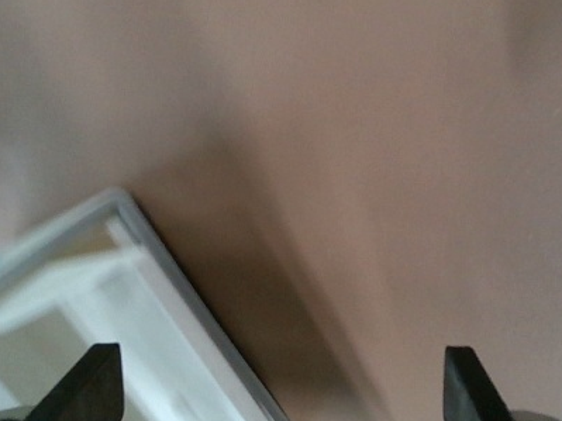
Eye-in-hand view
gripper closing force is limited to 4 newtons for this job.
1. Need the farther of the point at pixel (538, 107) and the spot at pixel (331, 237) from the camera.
The spot at pixel (331, 237).
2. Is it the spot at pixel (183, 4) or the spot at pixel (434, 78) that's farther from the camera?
The spot at pixel (183, 4).
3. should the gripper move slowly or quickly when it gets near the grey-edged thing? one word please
slowly
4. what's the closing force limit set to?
4 newtons
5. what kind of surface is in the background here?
it's a plain, smooth-looking pinkish-brown surface with a soft shadow on it.
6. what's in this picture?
a blurry close-up of a plain pinkish-brown surface, with the corner of a white object with a grey rim at the lower left and dark gripper fingers at the bottom edge.
